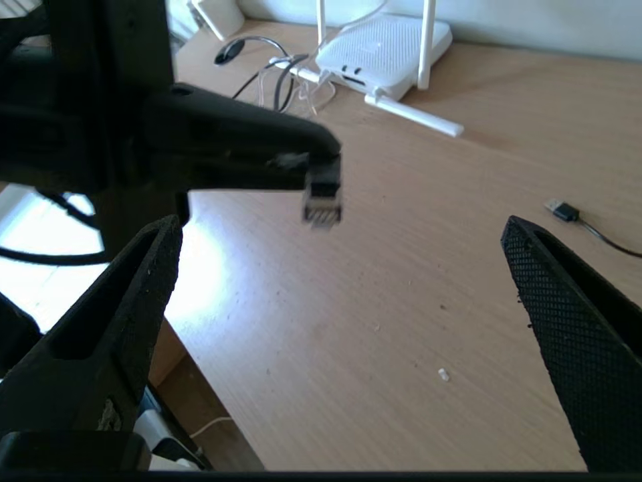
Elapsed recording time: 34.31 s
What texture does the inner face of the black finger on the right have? A fine grid of small bumps
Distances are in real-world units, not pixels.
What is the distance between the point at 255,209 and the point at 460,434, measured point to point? About 402 millimetres
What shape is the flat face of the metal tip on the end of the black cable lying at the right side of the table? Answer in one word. Rectangular
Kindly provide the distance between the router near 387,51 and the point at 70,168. About 529 millimetres
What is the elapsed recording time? 34.31 s
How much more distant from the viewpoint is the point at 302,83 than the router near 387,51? About 150 millimetres
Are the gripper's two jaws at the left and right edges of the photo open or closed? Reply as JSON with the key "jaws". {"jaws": "open"}
